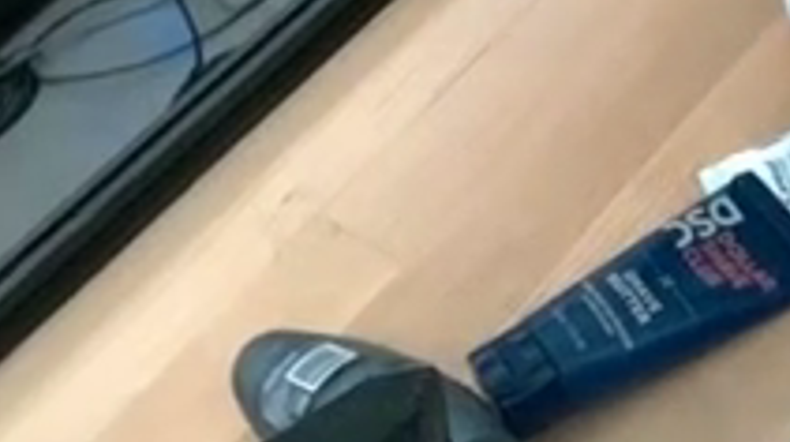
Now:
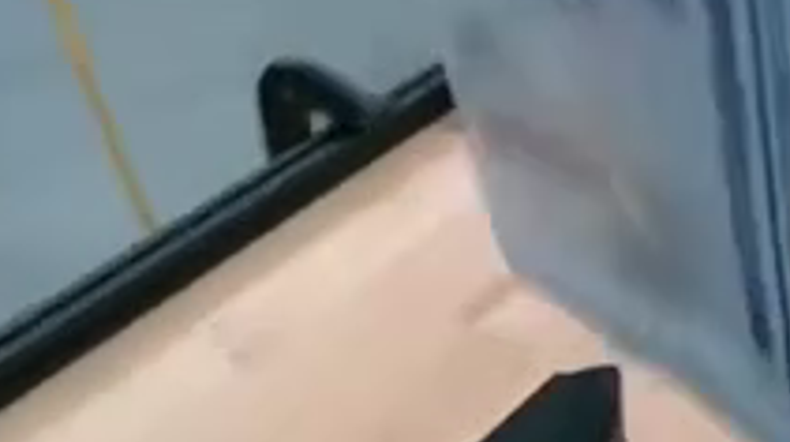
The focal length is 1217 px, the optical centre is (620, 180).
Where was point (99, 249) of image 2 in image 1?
out of view
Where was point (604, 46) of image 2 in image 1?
out of view
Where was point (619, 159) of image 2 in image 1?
out of view
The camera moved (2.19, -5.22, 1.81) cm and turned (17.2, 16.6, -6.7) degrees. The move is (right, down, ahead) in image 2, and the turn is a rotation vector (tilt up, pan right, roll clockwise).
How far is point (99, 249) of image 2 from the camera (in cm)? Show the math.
Same point in image 1: out of view, so can't triangulate
Estimated depth: about 208.1 cm
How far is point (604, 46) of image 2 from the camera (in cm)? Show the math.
Same point in image 1: out of view, so can't triangulate
Estimated depth: about 6.4 cm
